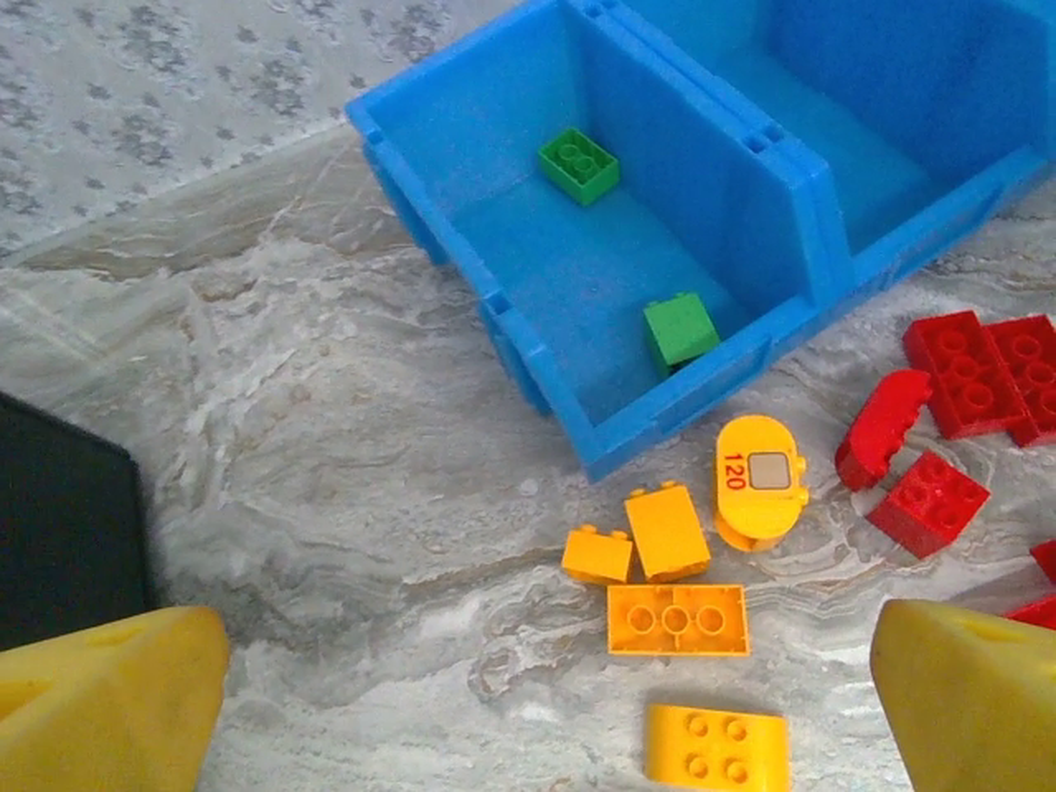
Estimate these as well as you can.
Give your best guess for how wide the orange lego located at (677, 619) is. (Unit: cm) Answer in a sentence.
Edge to edge, the orange lego located at (677, 619) spans 3.2 cm.
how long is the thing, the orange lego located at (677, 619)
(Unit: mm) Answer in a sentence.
The longest measurement of the orange lego located at (677, 619) is around 66 mm.
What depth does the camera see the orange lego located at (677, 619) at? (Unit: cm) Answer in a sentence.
In camera coordinates, the orange lego located at (677, 619) has a depth of 31.0 cm.
